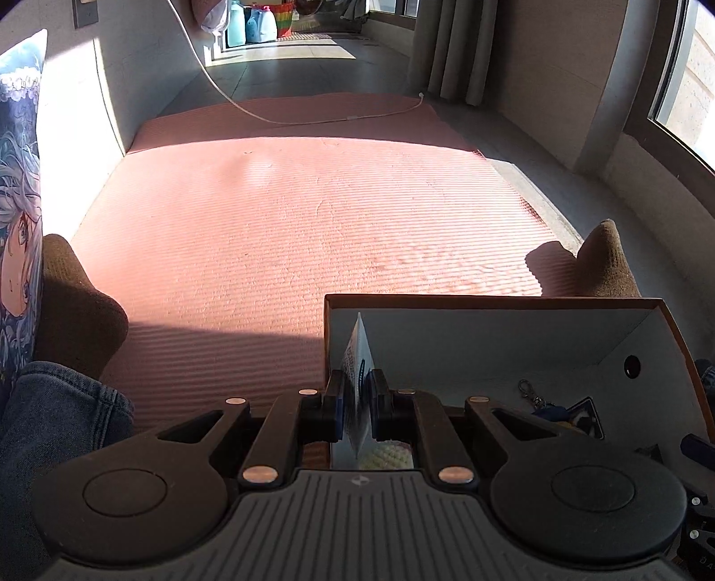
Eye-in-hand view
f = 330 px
> How far away from the viewer does the spot at pixel x=587, y=166 sit?
598 millimetres
> How far back from the lens is the spot at pixel x=468, y=561?
37 millimetres
> Work out how far the spot at pixel x=368, y=38 is from the spot at pixel x=468, y=561.
2505 millimetres
> Estimate the camera's range to the spot at pixel x=104, y=114.
428 millimetres
